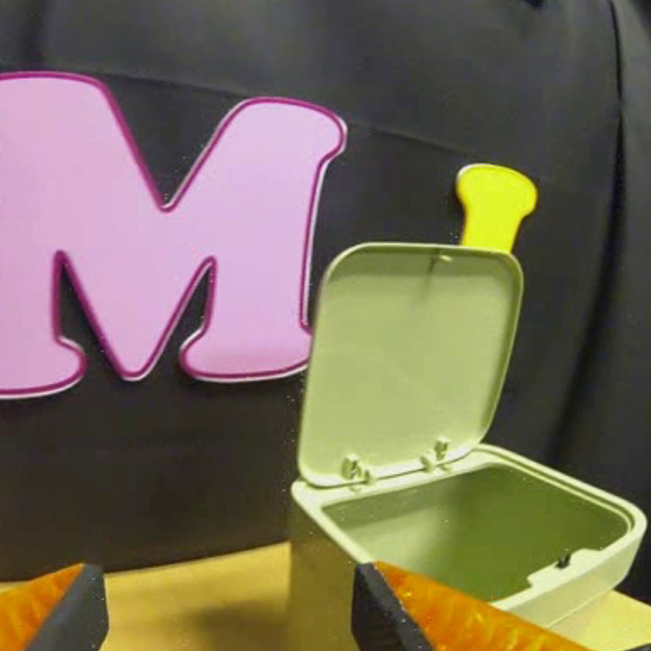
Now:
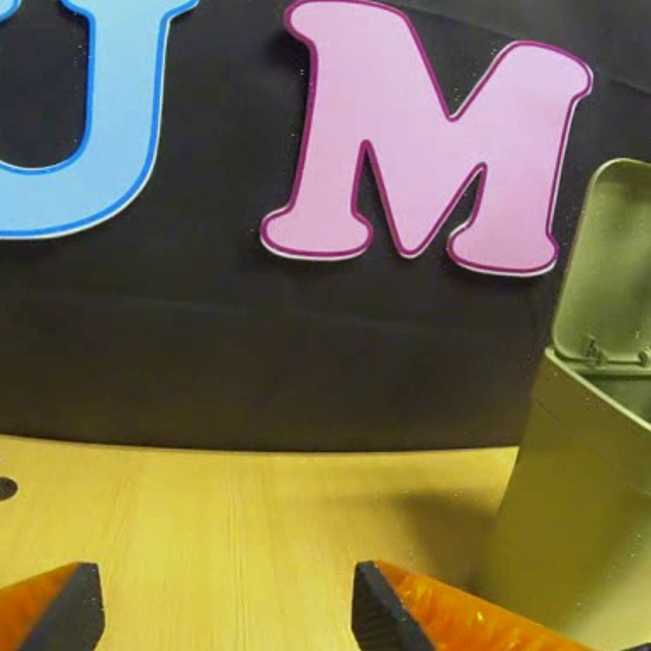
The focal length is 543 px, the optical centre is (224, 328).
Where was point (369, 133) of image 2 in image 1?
[64, 241]
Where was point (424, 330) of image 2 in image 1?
[170, 449]
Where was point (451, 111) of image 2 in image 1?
[164, 199]
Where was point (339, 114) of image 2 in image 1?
[24, 223]
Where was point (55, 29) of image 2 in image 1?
out of view
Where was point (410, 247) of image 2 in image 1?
[132, 368]
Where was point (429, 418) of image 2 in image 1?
[204, 534]
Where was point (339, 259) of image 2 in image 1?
[48, 393]
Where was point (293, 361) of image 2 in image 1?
[28, 499]
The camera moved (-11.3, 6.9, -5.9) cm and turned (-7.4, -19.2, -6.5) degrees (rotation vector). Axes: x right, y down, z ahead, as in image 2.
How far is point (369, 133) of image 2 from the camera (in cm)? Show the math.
In image 1: (64, 241)
Lens distortion: too large to triangulate
Depth ≈ 46.5 cm
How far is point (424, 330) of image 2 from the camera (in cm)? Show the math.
In image 1: (170, 449)
Lens distortion: too large to triangulate
Depth ≈ 58.8 cm
